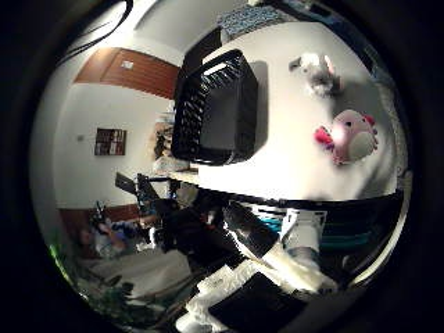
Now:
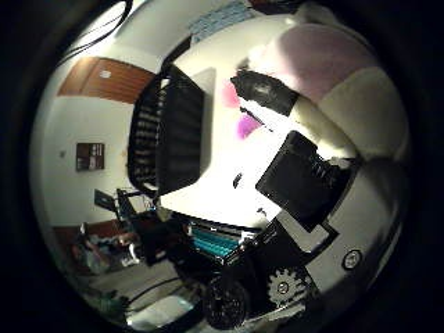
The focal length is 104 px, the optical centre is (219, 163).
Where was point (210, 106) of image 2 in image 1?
[263, 96]
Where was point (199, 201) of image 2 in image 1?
[248, 180]
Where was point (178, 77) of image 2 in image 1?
[244, 64]
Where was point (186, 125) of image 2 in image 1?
[249, 107]
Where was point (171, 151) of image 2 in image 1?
[242, 126]
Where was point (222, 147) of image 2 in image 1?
[278, 130]
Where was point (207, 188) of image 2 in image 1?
[260, 166]
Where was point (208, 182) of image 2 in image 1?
[262, 161]
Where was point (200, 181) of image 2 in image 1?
[252, 160]
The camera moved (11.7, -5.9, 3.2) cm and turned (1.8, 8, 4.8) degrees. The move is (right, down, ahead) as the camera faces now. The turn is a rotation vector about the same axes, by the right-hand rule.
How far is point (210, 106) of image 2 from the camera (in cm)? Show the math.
In image 1: (263, 96)
Lens distortion: too large to triangulate
Depth by eye ≈ 28.9 cm
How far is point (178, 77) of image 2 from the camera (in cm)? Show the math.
In image 1: (244, 64)
Lens distortion: too large to triangulate
Depth by eye ≈ 19.7 cm
